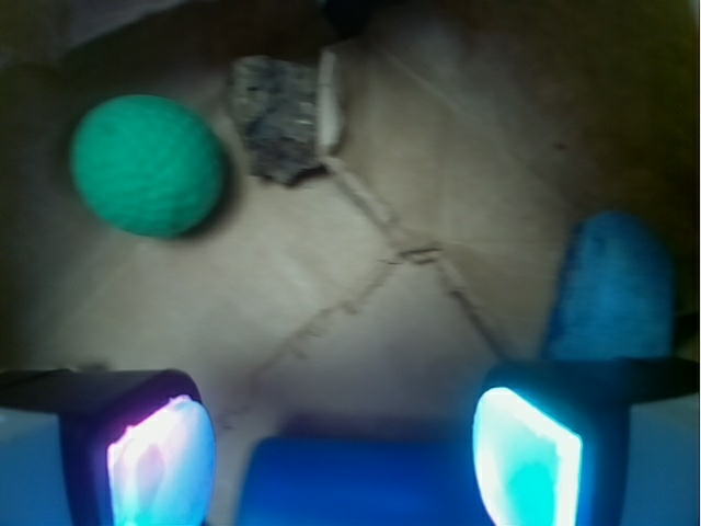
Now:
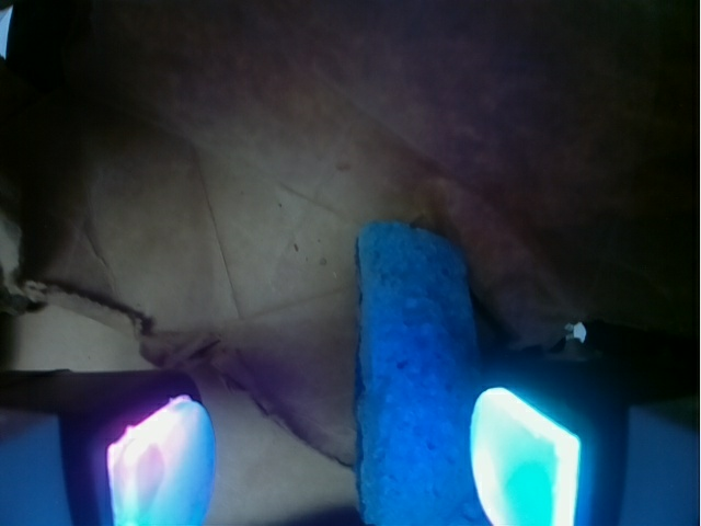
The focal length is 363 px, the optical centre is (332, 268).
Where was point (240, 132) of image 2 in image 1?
[489, 103]
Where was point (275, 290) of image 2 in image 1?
[487, 226]
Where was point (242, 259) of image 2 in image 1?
[467, 195]
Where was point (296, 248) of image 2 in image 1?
[509, 199]
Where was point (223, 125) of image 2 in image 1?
[478, 95]
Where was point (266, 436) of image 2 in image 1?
[455, 336]
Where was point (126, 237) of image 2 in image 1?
[389, 154]
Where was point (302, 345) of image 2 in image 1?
[500, 273]
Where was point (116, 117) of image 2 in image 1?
[397, 70]
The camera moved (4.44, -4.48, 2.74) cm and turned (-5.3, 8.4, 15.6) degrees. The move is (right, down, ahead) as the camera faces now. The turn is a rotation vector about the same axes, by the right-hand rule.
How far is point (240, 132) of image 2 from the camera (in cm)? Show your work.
Same point in image 1: (489, 103)
Lens distortion: small
Without the rotation = (489, 103) rotated by (5.3, -8.4, -15.6) degrees = (382, 39)
Disparity in x = 382 − 240 = 142 px
Pixels from centre = 382 − 332 = 50 px
Depth = (focal length × move right − pixels from centre × move ahead) / disparity = (363 × 4.44 − 50 × 2.74) / 142 = (1611.72 − 137) / 142 = 1474.72 / 142 = 10.4 cm
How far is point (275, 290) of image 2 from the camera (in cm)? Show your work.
Same point in image 1: (487, 226)
Lens distortion: small
Without the rotation = (487, 226) rotated by (5.3, -8.4, -15.6) degrees = (410, 162)
Disparity in x = 410 − 275 = 135 px
Pixels from centre = 410 − 332 = 78 px
Depth = (focal length × move right − pixels from centre × move ahead) / disparity = (363 × 4.44 − 78 × 2.74) / 135 = (1611.72 − 213.72) / 135 = 1398 / 135 = 10.4 cm
